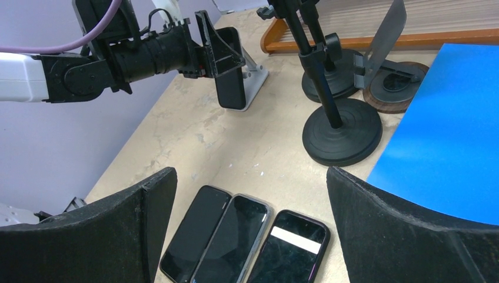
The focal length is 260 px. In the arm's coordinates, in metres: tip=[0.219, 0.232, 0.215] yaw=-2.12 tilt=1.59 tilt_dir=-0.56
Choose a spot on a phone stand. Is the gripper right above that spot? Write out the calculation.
Phone stand: pixel (343, 128)
Going straight down, the gripper lands at: (345, 259)
Gap right in the image ≈ 0.042 m
Gap up in the image ≈ 0.162 m
Image right, in the arm's axes = (cos(yaw), sin(yaw)) = (cos(-2.12), sin(-2.12)) = (-0.522, -0.853)
Image up, in the arm's axes = (-sin(yaw), cos(yaw)) = (0.853, -0.522)
Move = gap right × image right + gap up × image up = 0.042 × (-0.522, -0.853) + 0.162 × (0.853, -0.522) = (0.116, -0.120) m
Target = tip + move = (0.219, 0.232) + (0.116, -0.120) = (0.335, 0.112) m
Length of the move = √(0.116² + (-0.120)²) = 0.167 m
Lined up (within 0.02 m)? 0.167 ≥ 0.02, so no
